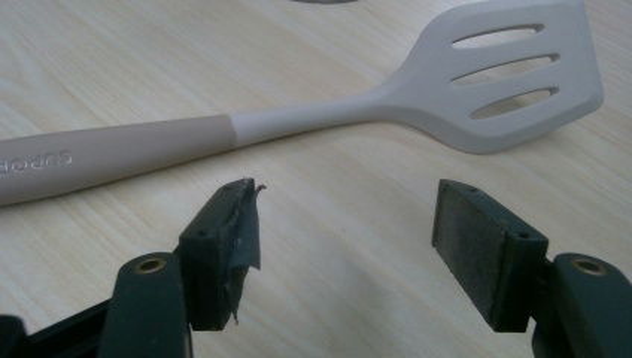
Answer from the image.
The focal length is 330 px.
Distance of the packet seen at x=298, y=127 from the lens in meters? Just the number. No packet in view
